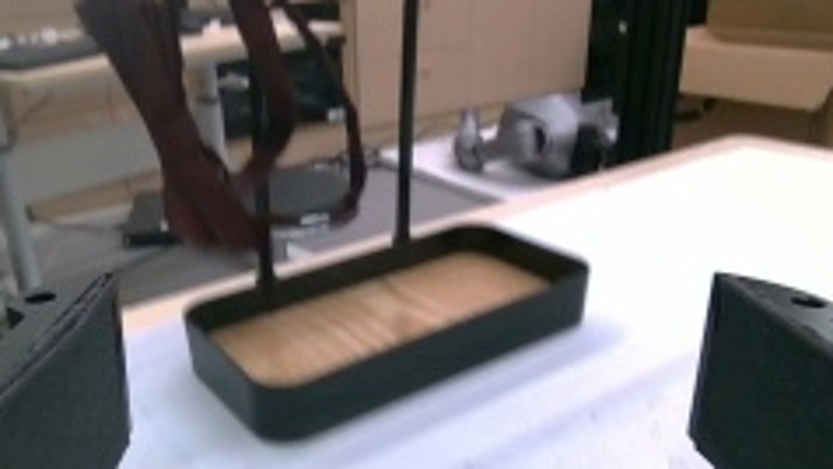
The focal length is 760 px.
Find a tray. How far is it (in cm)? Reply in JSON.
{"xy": [323, 344], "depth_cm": 37.9}
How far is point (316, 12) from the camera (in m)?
2.847
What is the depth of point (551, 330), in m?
0.392
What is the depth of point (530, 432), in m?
0.321
